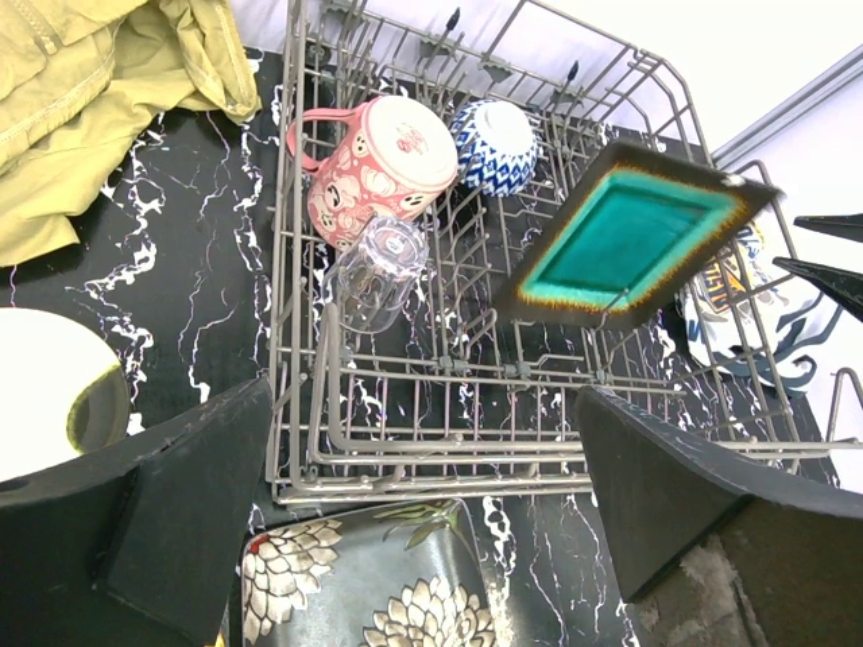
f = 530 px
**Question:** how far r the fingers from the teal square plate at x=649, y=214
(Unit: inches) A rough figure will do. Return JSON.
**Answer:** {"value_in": 13}

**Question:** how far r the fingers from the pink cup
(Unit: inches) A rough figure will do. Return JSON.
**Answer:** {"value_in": 11}

